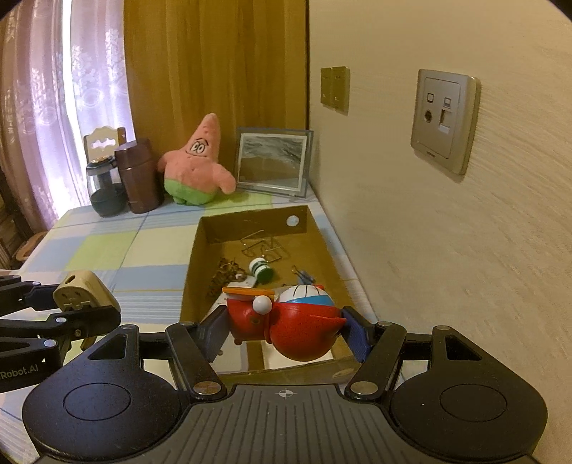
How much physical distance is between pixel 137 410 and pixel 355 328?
8.9 cm

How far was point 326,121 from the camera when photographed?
1.791 ft

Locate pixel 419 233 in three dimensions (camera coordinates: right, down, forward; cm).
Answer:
(14.4, -1.4, 26.0)

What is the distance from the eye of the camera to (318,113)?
60.4 centimetres

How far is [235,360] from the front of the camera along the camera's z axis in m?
0.290

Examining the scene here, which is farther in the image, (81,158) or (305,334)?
(81,158)

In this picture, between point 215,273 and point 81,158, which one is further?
point 81,158

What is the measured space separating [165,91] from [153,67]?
84 mm

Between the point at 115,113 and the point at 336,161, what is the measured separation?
1.473m

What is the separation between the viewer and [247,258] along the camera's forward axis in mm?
496

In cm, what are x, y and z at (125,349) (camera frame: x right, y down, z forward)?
(-5.2, 3.4, 7.2)

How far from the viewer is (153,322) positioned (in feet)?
1.235

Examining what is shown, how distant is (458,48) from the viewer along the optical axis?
0.136 meters

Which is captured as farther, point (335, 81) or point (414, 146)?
point (335, 81)

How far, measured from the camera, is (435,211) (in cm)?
22.7

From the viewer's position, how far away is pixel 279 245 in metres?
0.527

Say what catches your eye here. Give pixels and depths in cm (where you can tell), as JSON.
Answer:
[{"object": "open cardboard box", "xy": [324, 250], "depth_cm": 42.6}, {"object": "wire clips", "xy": [259, 245]}]

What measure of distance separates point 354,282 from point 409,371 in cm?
20.4
